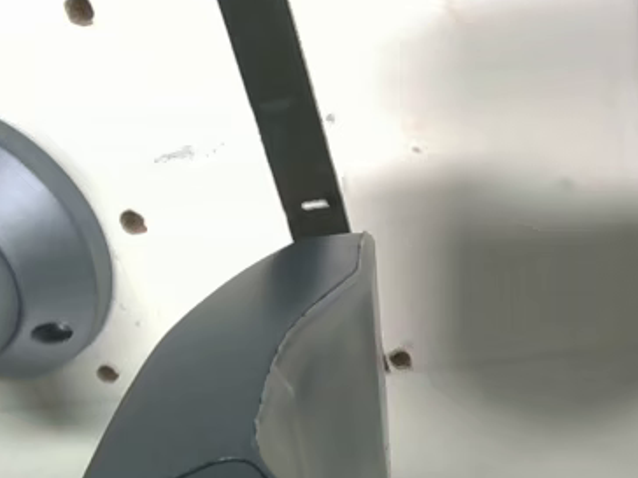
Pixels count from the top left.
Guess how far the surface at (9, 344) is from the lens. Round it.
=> 24 cm
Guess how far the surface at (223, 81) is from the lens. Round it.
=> 21 cm
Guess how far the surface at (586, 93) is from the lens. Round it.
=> 19 cm
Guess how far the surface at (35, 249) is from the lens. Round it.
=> 23 cm
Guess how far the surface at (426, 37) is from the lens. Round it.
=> 19 cm
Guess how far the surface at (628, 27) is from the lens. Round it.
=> 18 cm
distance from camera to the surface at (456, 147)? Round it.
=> 20 cm
